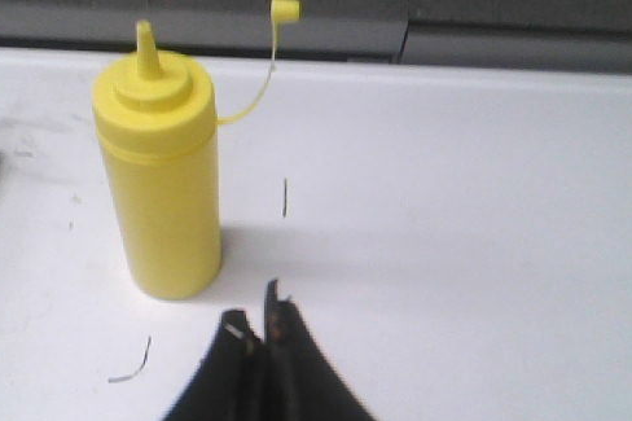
Determine the physical width of the bottle at <154, 106>. Measure in mm. No need to be exact.
Answer: About 57mm.
